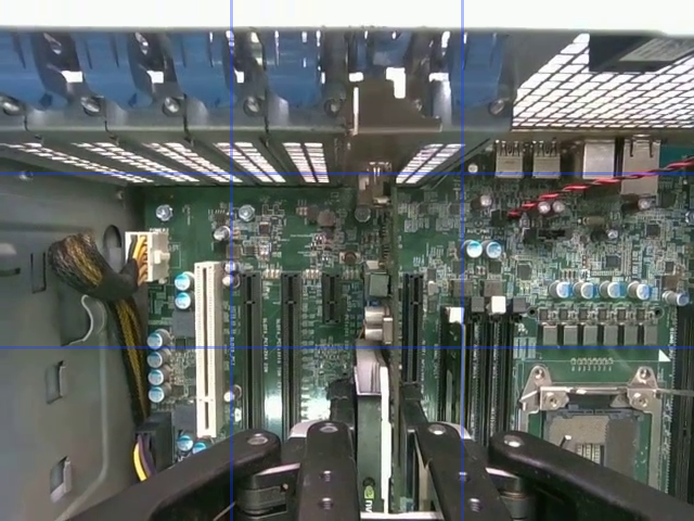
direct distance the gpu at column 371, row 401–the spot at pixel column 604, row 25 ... 10.6 centimeters
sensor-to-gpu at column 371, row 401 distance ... 12.9 centimeters
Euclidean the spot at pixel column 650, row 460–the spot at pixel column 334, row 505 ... 23.0 centimeters
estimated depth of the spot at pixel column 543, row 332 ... 21.4 centimeters
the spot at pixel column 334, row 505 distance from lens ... 7.3 centimeters
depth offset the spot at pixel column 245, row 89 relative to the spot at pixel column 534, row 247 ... -11.3 centimeters
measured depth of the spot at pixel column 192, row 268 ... 21.6 centimeters
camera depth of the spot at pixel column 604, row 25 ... 6.6 centimeters
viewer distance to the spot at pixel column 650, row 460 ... 22.3 centimeters
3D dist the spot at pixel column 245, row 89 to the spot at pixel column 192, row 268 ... 13.1 centimeters
